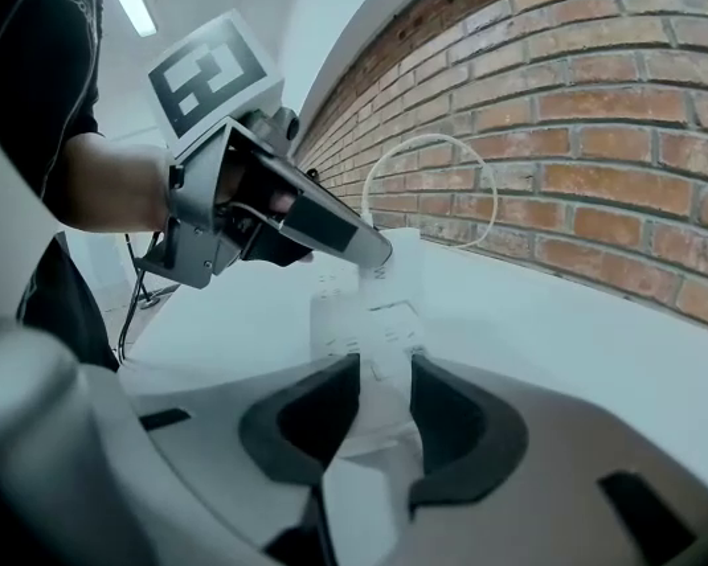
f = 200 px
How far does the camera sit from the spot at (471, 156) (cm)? Close to 31.2 centimeters.
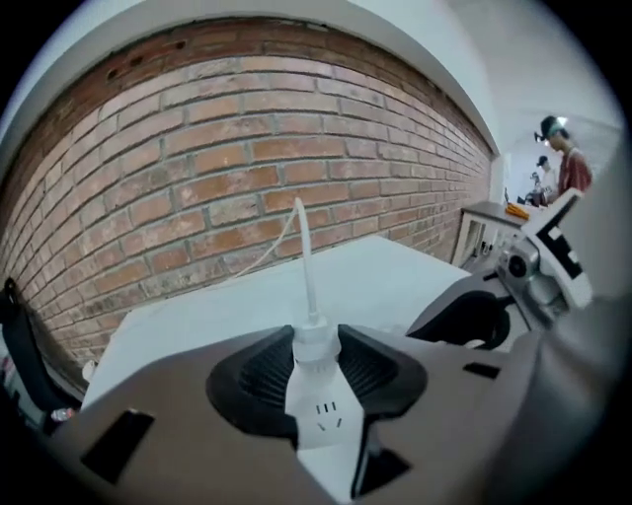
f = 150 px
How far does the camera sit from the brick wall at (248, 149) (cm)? Close to 26.7 centimeters.
